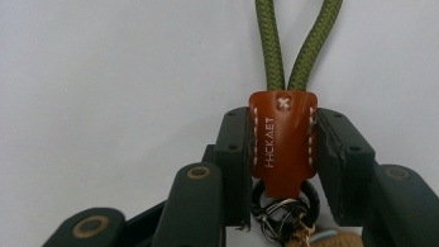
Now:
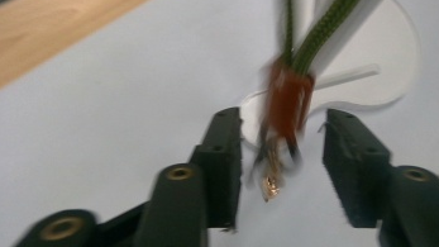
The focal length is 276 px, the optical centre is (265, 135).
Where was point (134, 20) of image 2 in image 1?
out of view
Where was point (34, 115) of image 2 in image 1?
out of view
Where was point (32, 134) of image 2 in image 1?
out of view
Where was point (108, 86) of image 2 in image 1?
out of view
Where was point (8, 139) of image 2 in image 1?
out of view
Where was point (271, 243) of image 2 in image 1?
out of view
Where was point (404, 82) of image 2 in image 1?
out of view
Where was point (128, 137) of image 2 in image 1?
out of view
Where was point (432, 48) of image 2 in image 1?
out of view
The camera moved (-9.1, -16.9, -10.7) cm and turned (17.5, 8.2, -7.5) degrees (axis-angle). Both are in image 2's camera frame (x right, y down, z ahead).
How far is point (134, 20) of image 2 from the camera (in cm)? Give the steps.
In image 1: out of view, so can't triangulate
Depth: about 26.6 cm
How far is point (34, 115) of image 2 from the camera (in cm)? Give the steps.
In image 1: out of view, so can't triangulate
Depth: about 22.5 cm
